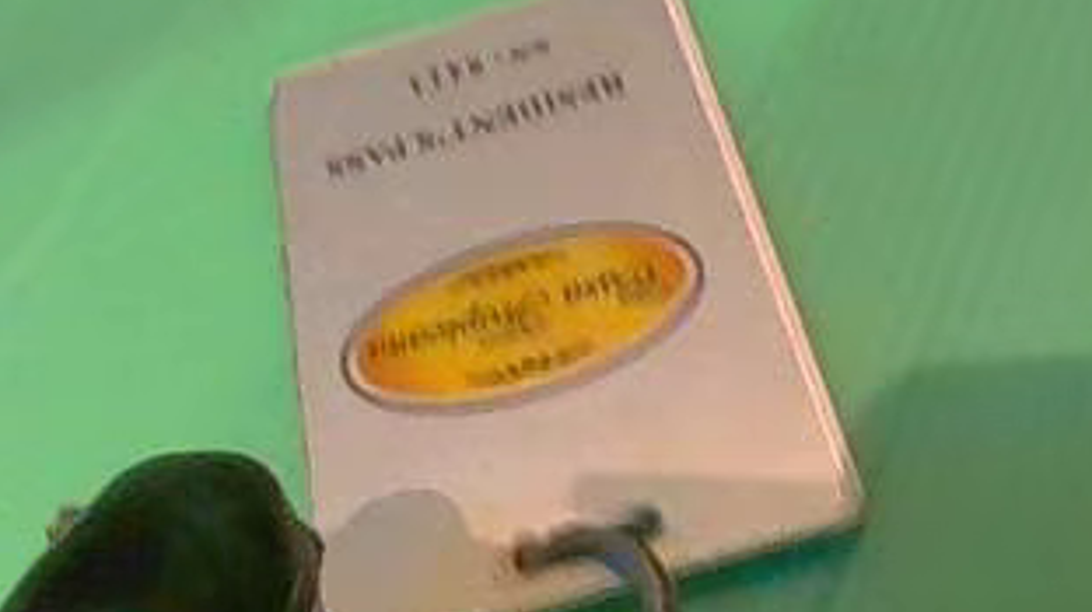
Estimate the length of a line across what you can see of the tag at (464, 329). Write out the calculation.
Real size: about 4.6 cm
Edge pixels: (299, 378), (766, 241)
Size in the image = sqrt((766 - 299)^2 + (378 - 241)^2) = 487 px
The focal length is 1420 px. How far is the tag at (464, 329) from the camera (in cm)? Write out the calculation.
Distance from the camera = focal length * real size / size in the image = 1420 * 4.6 / 487 = 13.4 cm
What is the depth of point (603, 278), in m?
0.14
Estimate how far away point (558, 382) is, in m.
0.13
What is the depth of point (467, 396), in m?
0.13
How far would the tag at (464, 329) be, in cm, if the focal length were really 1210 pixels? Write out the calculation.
Distance from the camera = focal length * real size / size in the image = 1210 * 4.6 / 487 = 11.4 cm
